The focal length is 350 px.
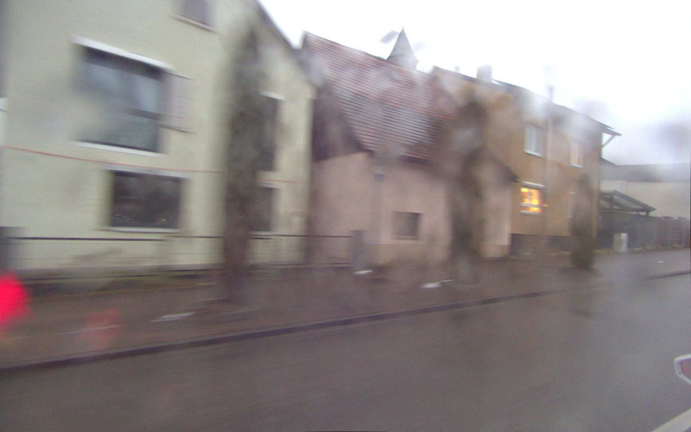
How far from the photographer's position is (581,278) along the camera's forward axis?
9.95 metres

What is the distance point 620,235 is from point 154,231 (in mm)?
21198

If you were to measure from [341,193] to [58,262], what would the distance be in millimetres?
7341

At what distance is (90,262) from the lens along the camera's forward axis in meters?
8.21

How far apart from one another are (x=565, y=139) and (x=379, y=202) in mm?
11696

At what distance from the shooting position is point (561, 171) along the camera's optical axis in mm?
16940

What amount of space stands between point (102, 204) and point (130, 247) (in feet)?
3.77

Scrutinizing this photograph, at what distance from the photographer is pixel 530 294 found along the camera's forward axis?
303 inches

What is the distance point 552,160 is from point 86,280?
1814cm

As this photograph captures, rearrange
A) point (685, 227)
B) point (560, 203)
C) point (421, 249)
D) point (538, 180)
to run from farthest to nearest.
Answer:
point (685, 227), point (560, 203), point (538, 180), point (421, 249)

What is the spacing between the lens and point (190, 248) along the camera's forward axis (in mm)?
9540

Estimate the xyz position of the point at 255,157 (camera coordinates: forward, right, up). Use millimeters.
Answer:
(5293, -1379, 873)

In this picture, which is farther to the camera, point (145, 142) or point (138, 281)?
point (145, 142)

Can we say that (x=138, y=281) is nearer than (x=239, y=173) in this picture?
No

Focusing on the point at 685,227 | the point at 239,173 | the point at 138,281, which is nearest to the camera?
the point at 239,173

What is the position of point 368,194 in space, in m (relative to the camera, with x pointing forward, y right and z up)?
(10.64, 0.60, 0.71)

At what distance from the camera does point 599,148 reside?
18.9m

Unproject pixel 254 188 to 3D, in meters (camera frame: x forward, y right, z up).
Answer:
(5.31, -1.41, 0.44)

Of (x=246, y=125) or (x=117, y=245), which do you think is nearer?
(x=246, y=125)

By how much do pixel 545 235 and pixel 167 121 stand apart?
15.6m

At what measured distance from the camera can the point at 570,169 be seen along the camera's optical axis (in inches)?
686

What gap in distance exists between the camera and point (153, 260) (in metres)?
9.01

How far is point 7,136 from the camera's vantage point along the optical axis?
24.1 feet
